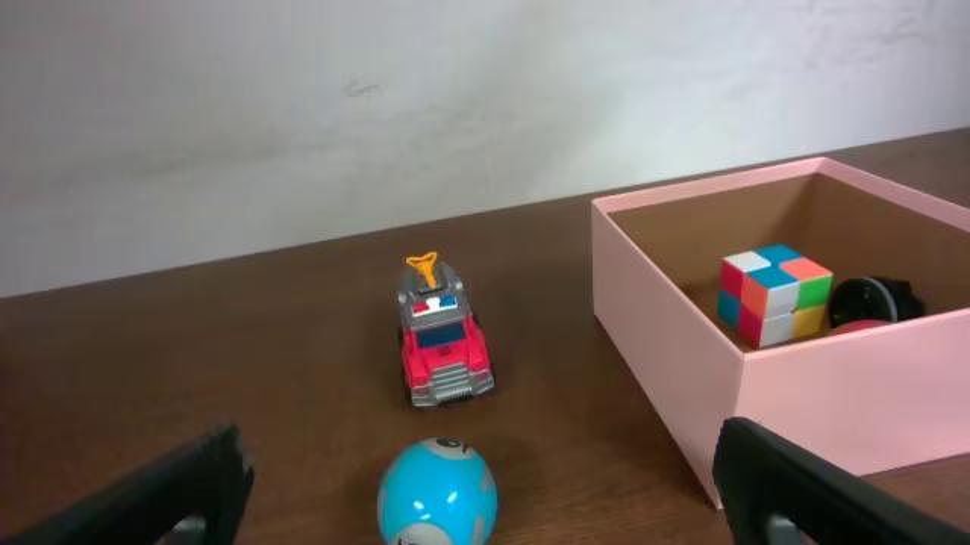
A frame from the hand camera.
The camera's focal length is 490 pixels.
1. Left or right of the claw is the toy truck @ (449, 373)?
left
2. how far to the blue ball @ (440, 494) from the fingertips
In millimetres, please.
149 millimetres
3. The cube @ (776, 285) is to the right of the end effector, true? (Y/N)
Y
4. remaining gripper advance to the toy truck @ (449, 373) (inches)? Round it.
8 inches
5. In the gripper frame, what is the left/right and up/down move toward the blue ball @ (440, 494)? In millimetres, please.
left 20 millimetres / down 119 millimetres
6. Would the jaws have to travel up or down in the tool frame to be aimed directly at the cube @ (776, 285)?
down
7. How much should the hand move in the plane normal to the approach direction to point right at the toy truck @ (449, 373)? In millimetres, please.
left 24 millimetres / down 131 millimetres
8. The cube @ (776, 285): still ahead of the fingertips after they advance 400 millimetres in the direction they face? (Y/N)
N
